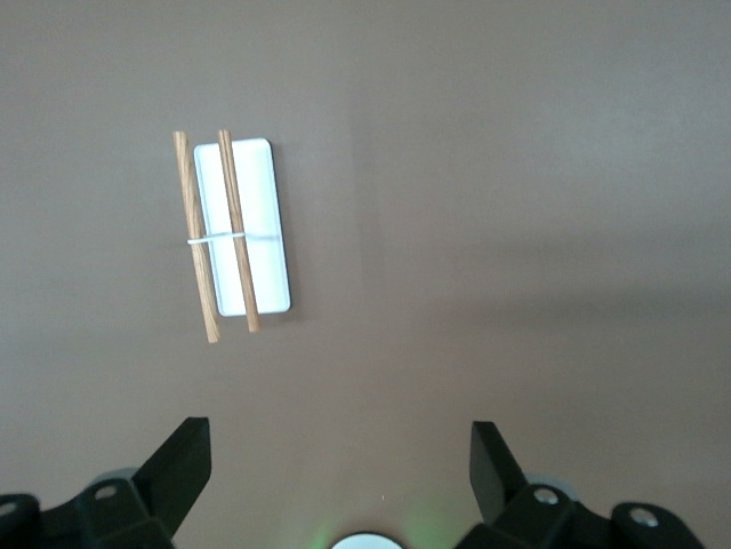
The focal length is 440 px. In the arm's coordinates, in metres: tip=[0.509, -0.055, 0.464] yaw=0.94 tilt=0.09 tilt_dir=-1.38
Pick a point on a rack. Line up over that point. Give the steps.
Rack: at (234, 235)
Going straight down, the gripper lands at: (381, 273)
Error right in the picture ≈ -0.168 m
Error up in the picture ≈ 0.063 m
Picture right, in the arm's axes = (cos(yaw), sin(yaw)) = (cos(0.94), sin(0.94)) = (0.590, 0.808)
Picture up, in the arm's axes = (-sin(yaw), cos(yaw)) = (-0.808, 0.590)
Move = error right * picture right + error up * picture up = -0.168 * (0.590, 0.808) + 0.063 * (-0.808, 0.590) = (-0.150, -0.099) m
Target = tip + move = (0.509, -0.055) + (-0.150, -0.099) = (0.359, -0.154) m
Length of the move = sqrt((-0.150)^2 + (-0.099)^2) = 0.180 m
Lined up before the move (within 0.02 m)? 0.180 >= 0.02, so no
